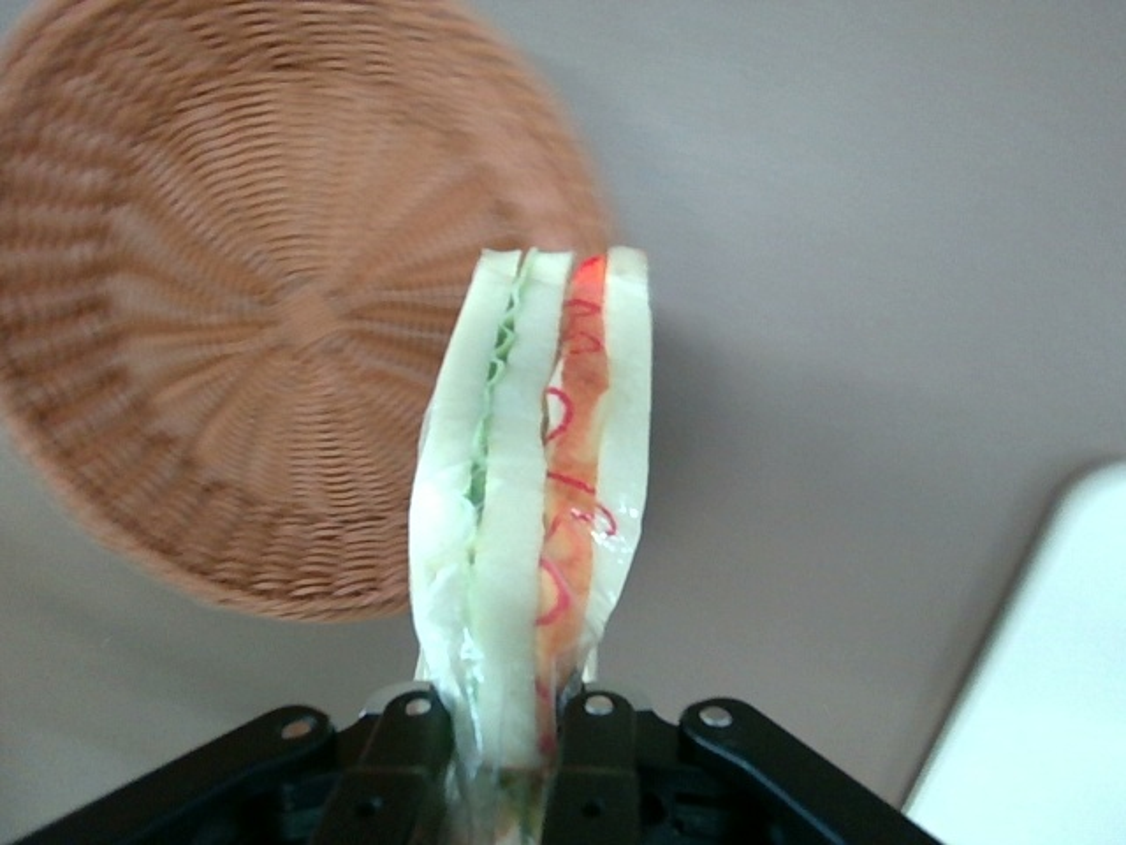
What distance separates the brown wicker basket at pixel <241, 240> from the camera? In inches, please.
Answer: 13.0
